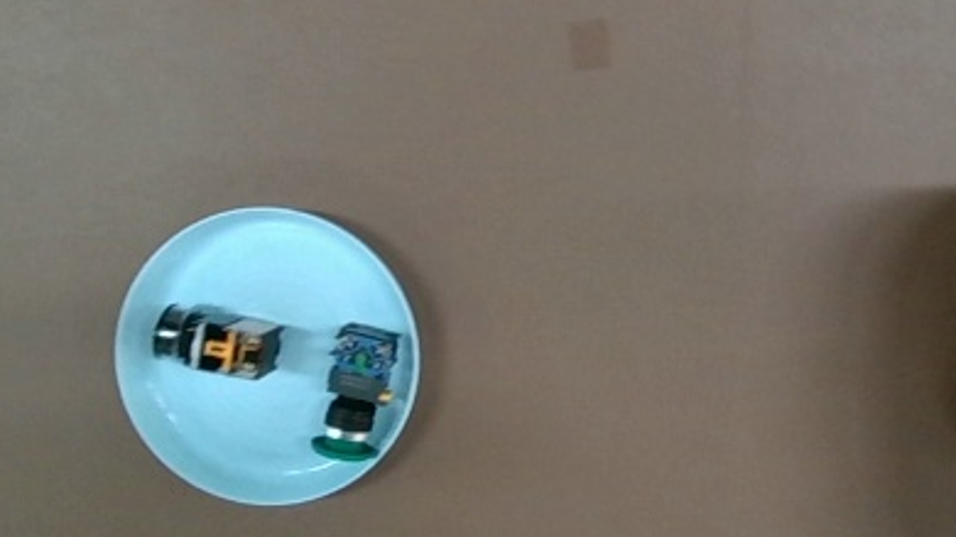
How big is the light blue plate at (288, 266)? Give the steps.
Physical span ≈ 18.6 cm
Edge pixels: (116, 356), (415, 356)
Apparent span = 415 − 116 = 299 px
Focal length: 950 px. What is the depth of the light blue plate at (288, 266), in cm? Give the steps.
Distance from the camera = focal length × physical span ÷ apparent span = 950 × 18.6 ÷ 299 = 59.1 cm
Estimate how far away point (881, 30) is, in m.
0.586
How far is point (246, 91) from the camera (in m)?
0.588
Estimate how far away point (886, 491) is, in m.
0.606
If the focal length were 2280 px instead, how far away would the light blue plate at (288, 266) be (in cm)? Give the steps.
Distance from the camera = focal length × physical span ÷ apparent span = 2280 × 18.6 ÷ 299 = 141.8 cm
